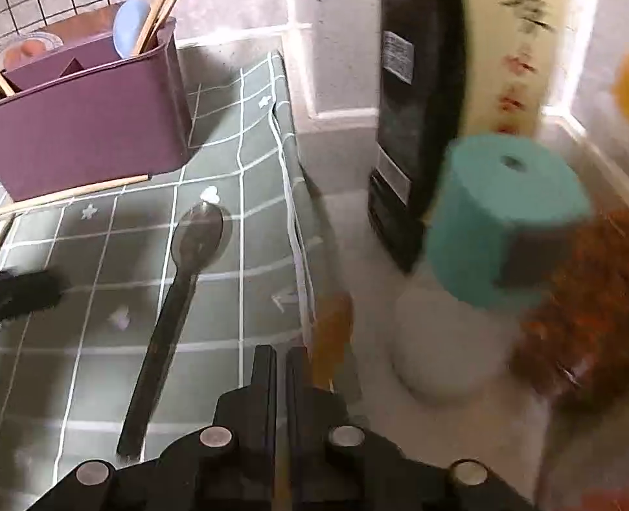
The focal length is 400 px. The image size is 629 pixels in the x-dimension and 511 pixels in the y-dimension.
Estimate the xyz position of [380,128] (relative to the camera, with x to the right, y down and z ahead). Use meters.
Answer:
(0.035, -0.065, 0.197)

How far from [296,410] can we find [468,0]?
139 mm

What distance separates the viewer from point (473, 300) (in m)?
0.126

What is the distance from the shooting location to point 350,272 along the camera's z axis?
0.236 m

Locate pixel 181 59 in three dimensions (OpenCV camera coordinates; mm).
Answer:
(-137, -209, 370)

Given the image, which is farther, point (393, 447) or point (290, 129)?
point (290, 129)

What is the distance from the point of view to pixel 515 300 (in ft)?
0.390

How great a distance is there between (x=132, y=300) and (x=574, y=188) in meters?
0.231

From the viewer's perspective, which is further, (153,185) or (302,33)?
(302,33)

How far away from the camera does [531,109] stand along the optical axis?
0.155 m

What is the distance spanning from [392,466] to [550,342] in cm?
13.9

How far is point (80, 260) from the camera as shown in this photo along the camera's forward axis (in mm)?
244

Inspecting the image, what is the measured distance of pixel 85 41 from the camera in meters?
0.268

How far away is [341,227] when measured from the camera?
25.8cm

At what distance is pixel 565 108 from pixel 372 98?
157 millimetres

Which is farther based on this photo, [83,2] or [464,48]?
[83,2]

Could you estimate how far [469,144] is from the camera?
0.120 metres
